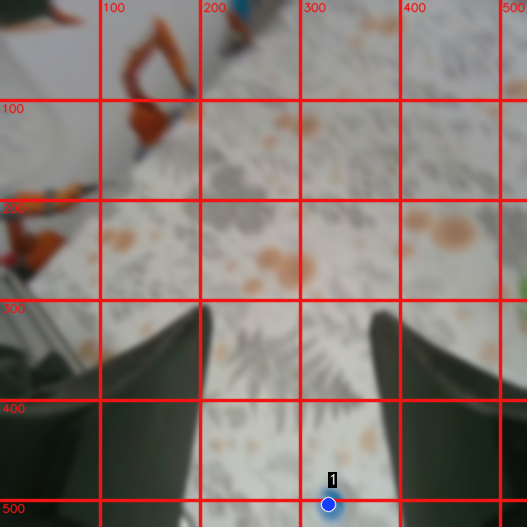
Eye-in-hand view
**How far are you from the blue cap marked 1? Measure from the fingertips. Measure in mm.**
290

